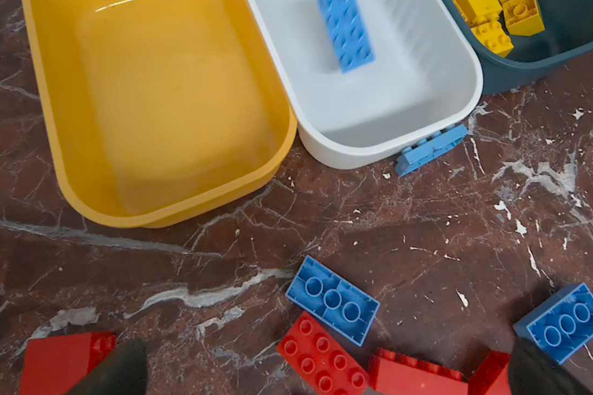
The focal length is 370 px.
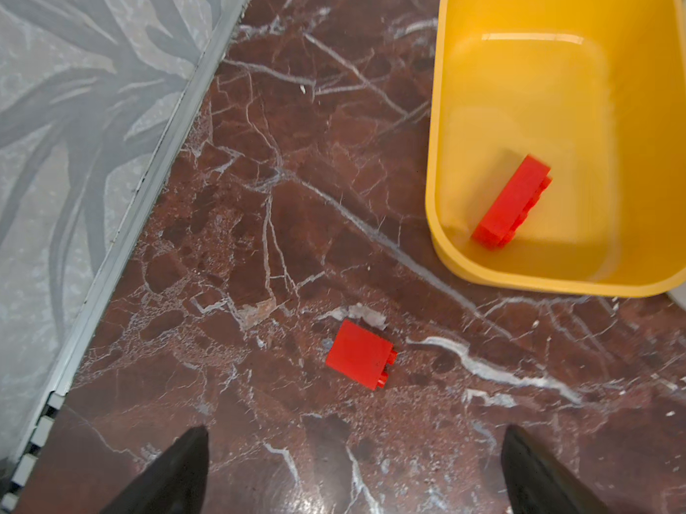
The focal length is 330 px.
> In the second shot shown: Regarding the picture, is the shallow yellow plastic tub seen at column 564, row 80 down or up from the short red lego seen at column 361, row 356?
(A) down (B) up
(B)
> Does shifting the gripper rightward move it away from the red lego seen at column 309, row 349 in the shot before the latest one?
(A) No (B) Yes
(B)
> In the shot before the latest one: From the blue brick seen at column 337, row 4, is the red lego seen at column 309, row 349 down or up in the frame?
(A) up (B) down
(B)
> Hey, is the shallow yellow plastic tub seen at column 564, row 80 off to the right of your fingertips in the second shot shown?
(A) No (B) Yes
(B)
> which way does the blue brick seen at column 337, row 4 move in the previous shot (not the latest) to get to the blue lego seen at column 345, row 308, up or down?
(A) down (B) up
(A)
